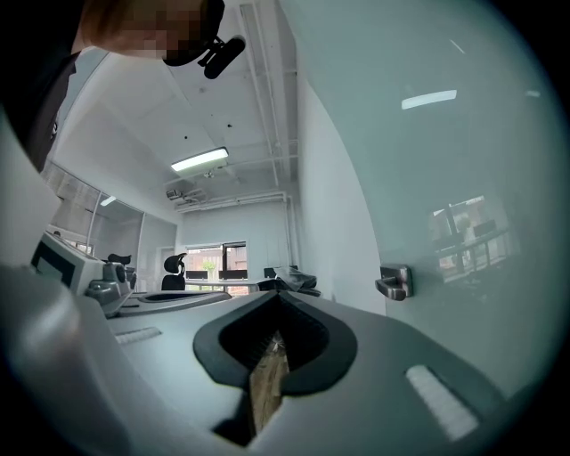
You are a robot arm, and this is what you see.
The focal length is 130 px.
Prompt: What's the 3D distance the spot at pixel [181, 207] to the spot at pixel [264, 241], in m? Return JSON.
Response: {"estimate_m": 2.966}

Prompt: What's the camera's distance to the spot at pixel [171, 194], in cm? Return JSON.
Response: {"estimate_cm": 333.7}

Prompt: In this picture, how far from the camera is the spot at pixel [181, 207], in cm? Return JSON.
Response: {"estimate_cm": 371.6}

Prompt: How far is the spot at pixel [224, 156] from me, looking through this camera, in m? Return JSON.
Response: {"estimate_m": 2.141}

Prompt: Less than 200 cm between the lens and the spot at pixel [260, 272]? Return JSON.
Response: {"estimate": false}

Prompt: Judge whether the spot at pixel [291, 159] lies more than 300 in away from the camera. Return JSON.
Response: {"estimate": false}

